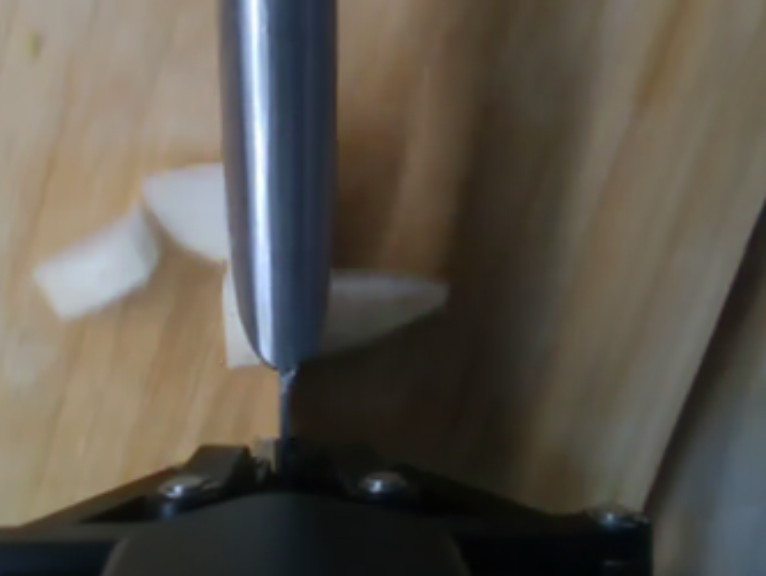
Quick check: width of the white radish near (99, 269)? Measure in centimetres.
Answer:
Roughly 1.7 centimetres
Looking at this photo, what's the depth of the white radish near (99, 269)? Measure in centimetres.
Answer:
Roughly 25.5 centimetres
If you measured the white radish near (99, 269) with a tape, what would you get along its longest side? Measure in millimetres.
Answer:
Roughly 32 millimetres
